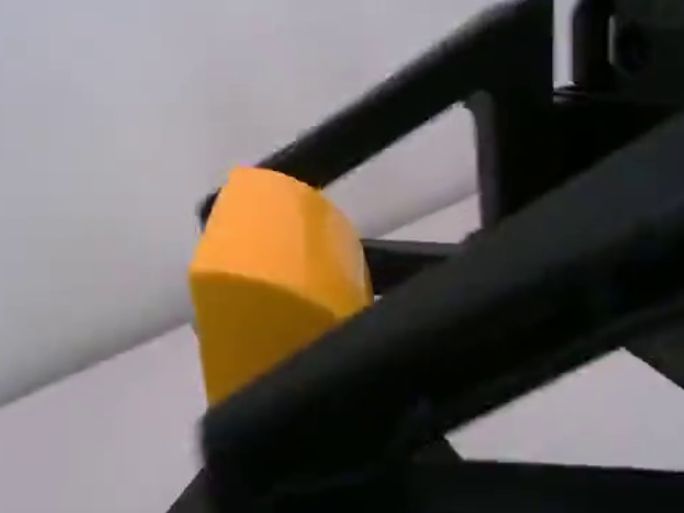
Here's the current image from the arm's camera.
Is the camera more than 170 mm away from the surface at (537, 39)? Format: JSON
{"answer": false}
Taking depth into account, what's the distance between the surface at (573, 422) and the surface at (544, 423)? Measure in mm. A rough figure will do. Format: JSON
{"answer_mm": 21}
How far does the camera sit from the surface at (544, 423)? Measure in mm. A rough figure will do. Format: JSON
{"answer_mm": 383}
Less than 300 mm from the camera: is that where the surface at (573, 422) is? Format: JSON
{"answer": false}
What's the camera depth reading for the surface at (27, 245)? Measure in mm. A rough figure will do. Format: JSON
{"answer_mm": 377}
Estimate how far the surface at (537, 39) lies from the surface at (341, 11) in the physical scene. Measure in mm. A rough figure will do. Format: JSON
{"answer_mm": 358}
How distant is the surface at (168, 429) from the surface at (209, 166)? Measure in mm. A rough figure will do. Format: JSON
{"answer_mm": 199}
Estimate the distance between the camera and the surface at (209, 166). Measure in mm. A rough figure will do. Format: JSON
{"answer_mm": 429}
